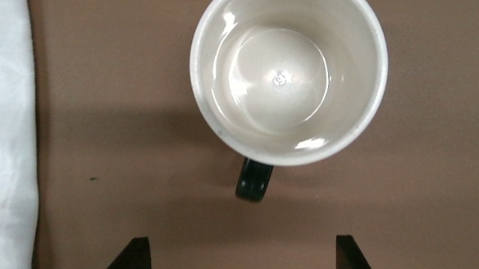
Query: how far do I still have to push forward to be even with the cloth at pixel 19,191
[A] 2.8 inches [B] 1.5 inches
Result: A
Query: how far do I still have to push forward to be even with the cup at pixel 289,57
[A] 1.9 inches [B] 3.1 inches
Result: B
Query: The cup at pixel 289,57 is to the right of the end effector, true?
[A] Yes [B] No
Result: A
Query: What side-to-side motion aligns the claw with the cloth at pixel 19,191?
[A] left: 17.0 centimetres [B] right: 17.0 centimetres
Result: A
